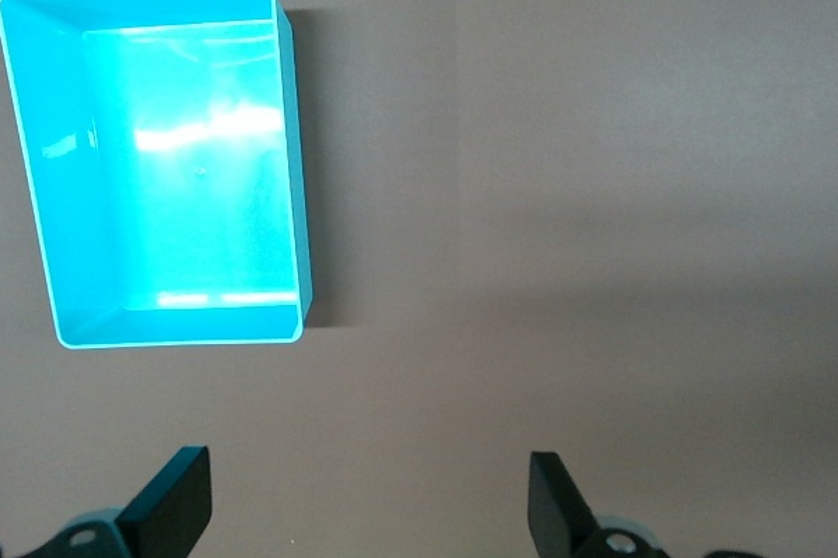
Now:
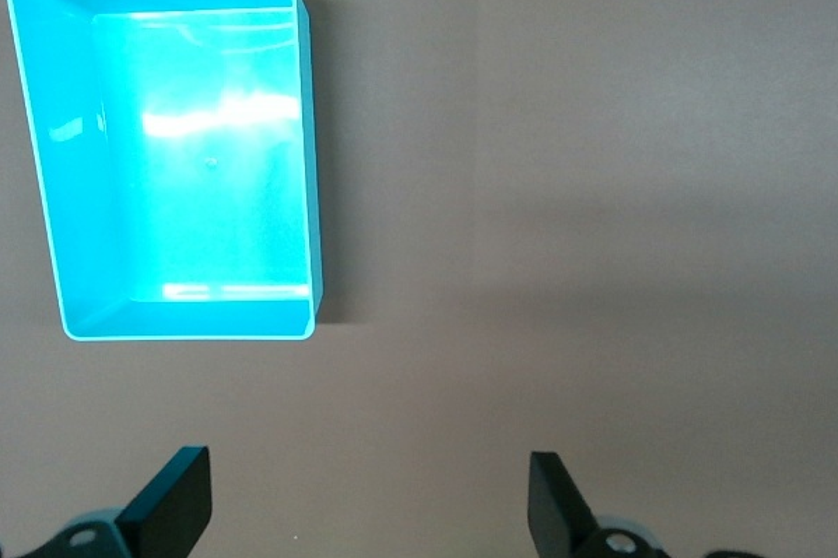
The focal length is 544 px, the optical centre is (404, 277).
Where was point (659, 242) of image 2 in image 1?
[642, 239]
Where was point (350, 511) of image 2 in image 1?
[346, 513]
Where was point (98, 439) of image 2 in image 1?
[96, 448]
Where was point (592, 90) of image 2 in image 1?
[570, 91]
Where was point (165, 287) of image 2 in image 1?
[158, 295]
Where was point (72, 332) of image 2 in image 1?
[66, 340]
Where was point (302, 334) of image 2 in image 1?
[291, 337]
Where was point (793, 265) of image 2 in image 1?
[776, 258]
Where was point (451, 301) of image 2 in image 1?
[439, 302]
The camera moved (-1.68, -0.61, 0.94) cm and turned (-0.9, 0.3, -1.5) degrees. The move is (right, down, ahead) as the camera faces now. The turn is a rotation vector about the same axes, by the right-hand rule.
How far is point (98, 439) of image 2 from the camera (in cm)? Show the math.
Same point in image 1: (96, 448)
Lens distortion: small
Without the rotation = (96, 448) rotated by (0.9, -0.3, 1.5) degrees = (89, 431)
Shift in x = 89 - 98 = -9 px, too small to triangulate
Depth ~ 64.6 cm
